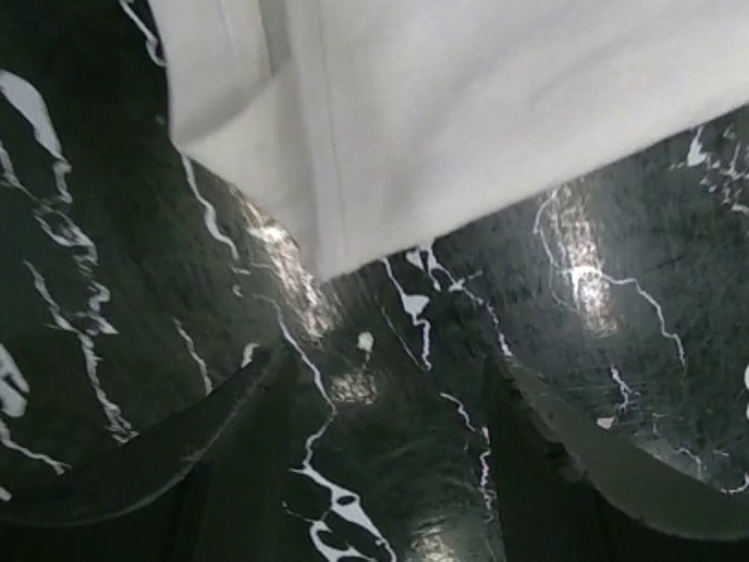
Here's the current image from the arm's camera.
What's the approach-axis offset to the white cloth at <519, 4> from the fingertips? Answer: Around 9.4 cm forward.
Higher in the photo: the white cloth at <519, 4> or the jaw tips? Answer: The white cloth at <519, 4> is higher in the photo.
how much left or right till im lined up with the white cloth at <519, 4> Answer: Approximately 3.3 cm to the right.
